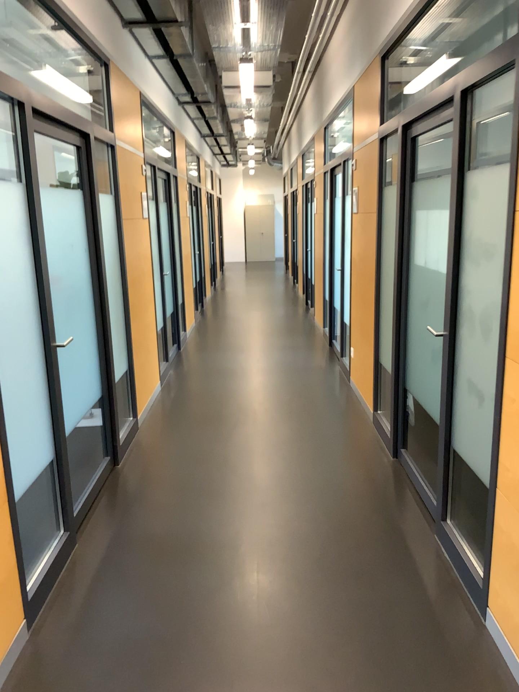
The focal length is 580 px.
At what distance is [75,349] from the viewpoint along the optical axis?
10.1ft

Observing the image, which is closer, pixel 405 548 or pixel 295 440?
pixel 405 548

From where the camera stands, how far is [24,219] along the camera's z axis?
2.31 meters

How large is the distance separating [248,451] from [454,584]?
174cm

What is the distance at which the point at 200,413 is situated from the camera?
469 cm

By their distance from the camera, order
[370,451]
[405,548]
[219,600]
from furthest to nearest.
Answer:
1. [370,451]
2. [405,548]
3. [219,600]

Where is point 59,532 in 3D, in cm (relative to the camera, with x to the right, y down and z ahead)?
(-93, 91, 270)

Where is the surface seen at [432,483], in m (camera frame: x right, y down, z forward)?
(0.90, 0.76, 3.00)

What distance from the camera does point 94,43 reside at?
359 cm

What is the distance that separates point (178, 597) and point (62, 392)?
1.08m

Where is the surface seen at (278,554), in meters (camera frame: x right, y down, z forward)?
(0.10, 1.02, 2.74)

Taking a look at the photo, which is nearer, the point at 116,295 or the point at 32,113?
the point at 32,113

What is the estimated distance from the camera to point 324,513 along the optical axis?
309 cm

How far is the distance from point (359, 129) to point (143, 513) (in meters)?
3.28

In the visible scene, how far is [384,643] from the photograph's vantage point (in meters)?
2.16

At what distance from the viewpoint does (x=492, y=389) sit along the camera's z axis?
222 centimetres

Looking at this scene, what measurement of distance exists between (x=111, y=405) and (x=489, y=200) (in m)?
2.55

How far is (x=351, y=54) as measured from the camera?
4664mm

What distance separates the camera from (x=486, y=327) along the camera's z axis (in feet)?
7.50

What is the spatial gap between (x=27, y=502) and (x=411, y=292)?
2270 mm

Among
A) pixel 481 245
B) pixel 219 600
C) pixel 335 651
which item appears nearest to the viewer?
pixel 335 651

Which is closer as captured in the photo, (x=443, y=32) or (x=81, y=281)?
(x=81, y=281)

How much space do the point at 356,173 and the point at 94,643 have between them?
3688mm
